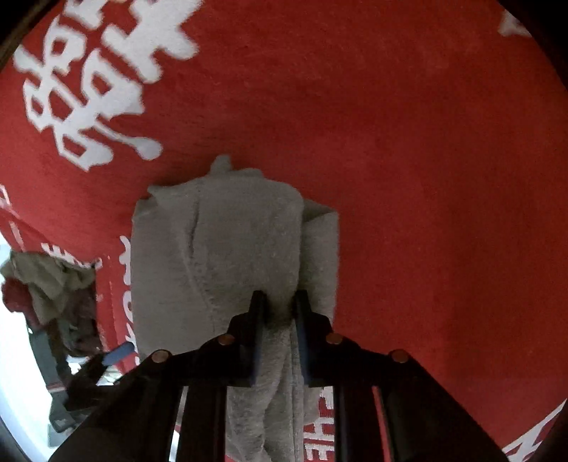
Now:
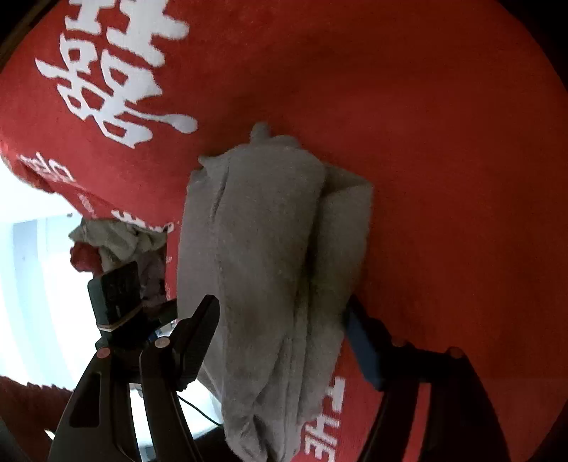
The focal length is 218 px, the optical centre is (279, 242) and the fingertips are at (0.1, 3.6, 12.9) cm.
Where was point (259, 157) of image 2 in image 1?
[240, 187]
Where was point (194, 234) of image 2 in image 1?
[153, 265]
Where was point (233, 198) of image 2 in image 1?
[218, 226]
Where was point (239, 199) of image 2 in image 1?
[229, 226]
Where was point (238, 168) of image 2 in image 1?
[214, 197]
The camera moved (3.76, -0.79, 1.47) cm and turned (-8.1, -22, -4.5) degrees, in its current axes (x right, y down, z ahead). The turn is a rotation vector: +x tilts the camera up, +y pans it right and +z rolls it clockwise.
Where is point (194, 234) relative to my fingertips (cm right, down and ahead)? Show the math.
Same point in image 1: (153, 265)
Lens distortion: too large to triangulate
Depth by eye ~ 20.3 cm
Right of the camera ~ -8.4 cm
Down from the camera ~ -0.8 cm
From the fingertips = (right, down, depth) - fingertips = (-8.4, -0.8, 20.3) - (0.1, 3.6, 12.9) = (-8.5, -4.4, 7.4) cm
Between the fingers? no
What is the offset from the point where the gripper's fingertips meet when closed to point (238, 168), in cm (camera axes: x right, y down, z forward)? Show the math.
Same point in image 1: (214, 197)
Lens distortion: small
Without the rotation = (214, 197) rotated by (8.1, 22, 4.5) degrees = (304, 164)
Shift in x = 304 - 238 = 66 px
Pixels from centre = 304 - 279 = 25 px
Depth = (focal length * move right - pixels from centre * move ahead) / shift = (218 * 3.76 - 25 * 1.47) / 66 = (819.68 - 36.75) / 66 = 782.93 / 66 = 11.9 cm
Right of the camera ~ -2.4 cm
Down from the camera ~ -4.2 cm
From the fingertips = (right, down, depth) - fingertips = (-2.4, -4.2, 11.9) - (0.1, 3.6, 12.9) = (-2.5, -7.8, -1.0) cm
Between the fingers? no
